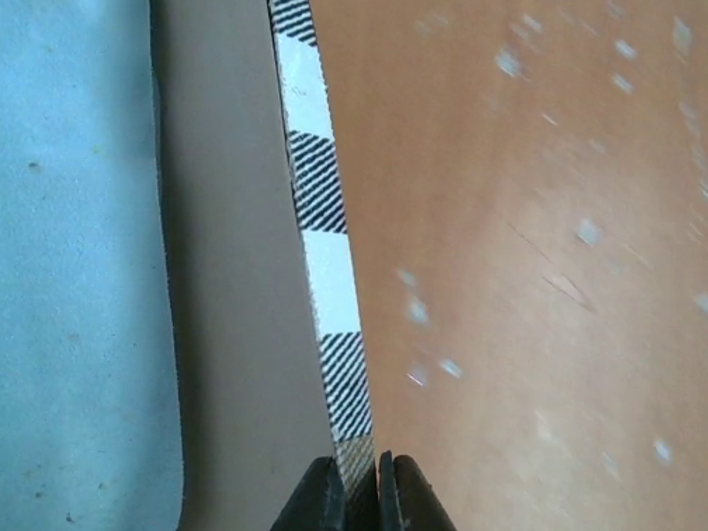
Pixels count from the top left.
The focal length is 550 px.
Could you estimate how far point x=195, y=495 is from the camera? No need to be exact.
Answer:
111 mm
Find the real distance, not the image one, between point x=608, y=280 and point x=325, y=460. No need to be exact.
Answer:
116 mm
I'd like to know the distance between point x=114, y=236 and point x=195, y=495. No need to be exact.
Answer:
55 mm
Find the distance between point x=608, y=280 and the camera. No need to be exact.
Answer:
163 mm
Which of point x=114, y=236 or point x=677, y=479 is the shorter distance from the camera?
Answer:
point x=114, y=236
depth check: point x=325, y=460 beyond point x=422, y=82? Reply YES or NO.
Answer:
NO
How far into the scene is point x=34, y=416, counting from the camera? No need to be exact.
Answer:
99 mm
